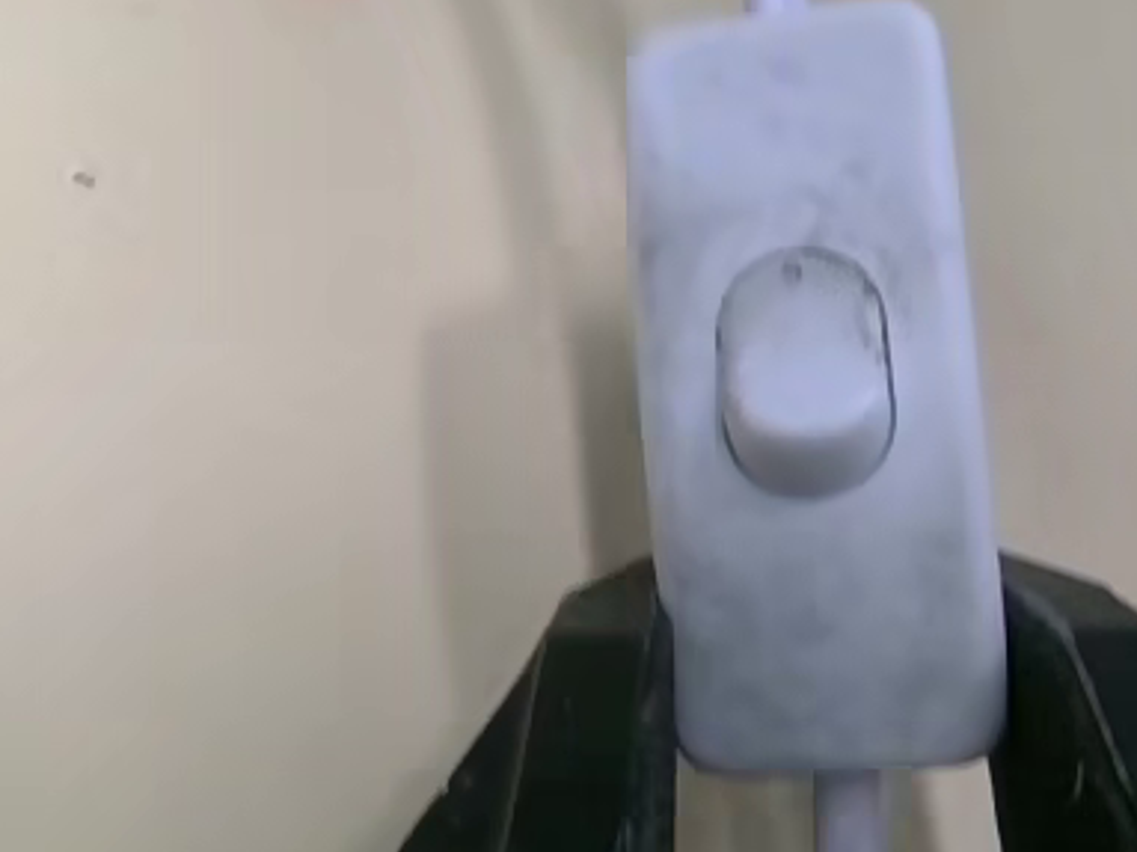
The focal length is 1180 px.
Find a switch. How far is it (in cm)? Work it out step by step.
Position in the image: (808, 381)
Endpoints: (792, 251), (814, 493)
Size in the image = sqrt((814 - 792)**2 + (493 - 251)**2) = 243 px
Actual size ~ 1.7 cm
Distance = focal length * actual size / size in the image = 1180 * 1.7 / 243 = 8.3 cm
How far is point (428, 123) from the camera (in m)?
0.120
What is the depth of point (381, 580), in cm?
10.7
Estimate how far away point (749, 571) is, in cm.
8.3
